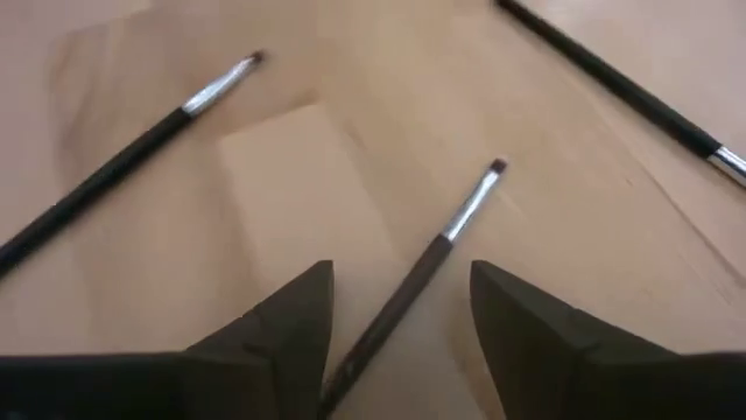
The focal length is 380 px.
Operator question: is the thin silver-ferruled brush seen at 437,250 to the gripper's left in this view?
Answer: no
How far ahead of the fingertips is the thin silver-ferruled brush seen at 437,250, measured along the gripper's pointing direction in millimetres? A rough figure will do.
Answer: The thin silver-ferruled brush seen at 437,250 is 12 millimetres ahead.
